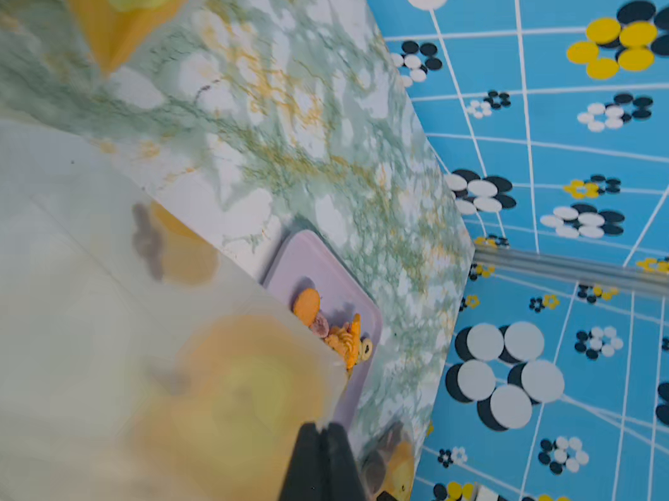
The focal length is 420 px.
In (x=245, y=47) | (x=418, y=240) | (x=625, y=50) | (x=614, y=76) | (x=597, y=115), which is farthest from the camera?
(x=418, y=240)

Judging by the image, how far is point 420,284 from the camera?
0.806 meters

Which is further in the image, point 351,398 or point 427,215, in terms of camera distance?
point 427,215

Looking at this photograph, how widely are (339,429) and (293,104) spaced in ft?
1.308

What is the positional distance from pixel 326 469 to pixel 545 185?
80.0 centimetres

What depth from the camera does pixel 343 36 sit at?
1.638 feet

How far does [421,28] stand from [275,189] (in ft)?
1.006

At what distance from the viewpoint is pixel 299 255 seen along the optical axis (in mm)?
489

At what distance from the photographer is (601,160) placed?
671 millimetres

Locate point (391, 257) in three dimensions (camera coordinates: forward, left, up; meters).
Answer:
(0.690, -0.090, -0.007)

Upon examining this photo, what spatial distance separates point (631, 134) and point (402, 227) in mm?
340

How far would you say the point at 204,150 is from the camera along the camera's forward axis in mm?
363

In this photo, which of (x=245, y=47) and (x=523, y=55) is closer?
(x=245, y=47)

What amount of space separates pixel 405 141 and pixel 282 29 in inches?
12.34

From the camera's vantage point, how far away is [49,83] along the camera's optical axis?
0.845 ft

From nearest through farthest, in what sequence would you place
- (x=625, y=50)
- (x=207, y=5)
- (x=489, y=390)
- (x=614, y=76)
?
(x=207, y=5) < (x=625, y=50) < (x=614, y=76) < (x=489, y=390)

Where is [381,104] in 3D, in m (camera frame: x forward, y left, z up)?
(0.598, -0.067, 0.198)

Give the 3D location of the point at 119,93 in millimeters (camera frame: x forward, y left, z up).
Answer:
(294, 158, 108)

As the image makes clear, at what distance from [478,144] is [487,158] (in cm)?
4.4

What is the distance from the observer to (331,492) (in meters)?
0.077

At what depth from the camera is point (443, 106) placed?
0.677 m

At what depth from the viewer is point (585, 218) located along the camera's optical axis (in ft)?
2.689

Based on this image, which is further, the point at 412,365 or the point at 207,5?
the point at 412,365
